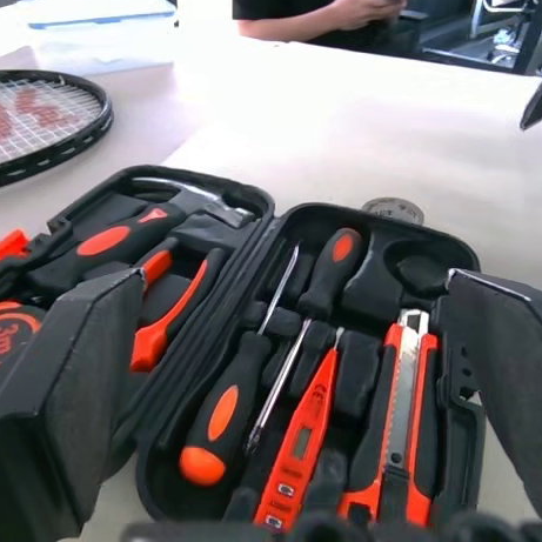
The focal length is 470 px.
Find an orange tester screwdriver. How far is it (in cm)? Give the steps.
Pixel: (293, 468)
Opposite edges: (291, 423), (323, 434)
Span in the image = sqrt((323 - 291)^2 + (434 - 423)^2) = 34 px
Physical span ≈ 1.6 cm
Distance from the camera = focal length * physical span / span in the image = 470 * 1.6 / 34 = 22.1 cm
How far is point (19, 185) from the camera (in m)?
0.427
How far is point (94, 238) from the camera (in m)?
0.315
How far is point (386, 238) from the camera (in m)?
0.335
